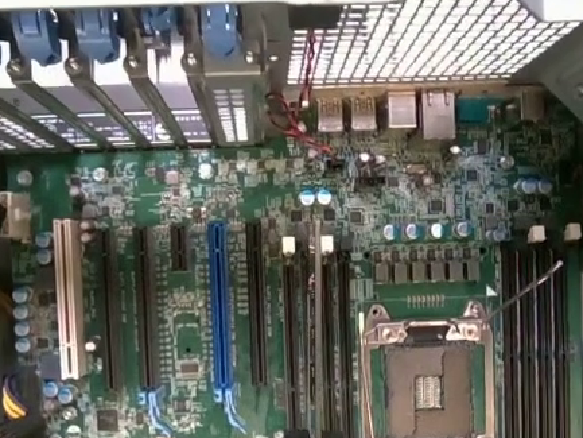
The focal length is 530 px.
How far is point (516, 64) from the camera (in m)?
0.24
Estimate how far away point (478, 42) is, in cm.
21.2
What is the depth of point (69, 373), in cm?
28.2
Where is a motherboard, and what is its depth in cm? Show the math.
Pixel: (374, 287)
Edges: (15, 324), (577, 310)
Apparent span = √((577 − 15)² + (324 − 310)²) = 562 px
Real span ≈ 31.5 cm
Distance = focal length × real span / apparent span = 530 × 31.5 / 562 = 29.7 cm
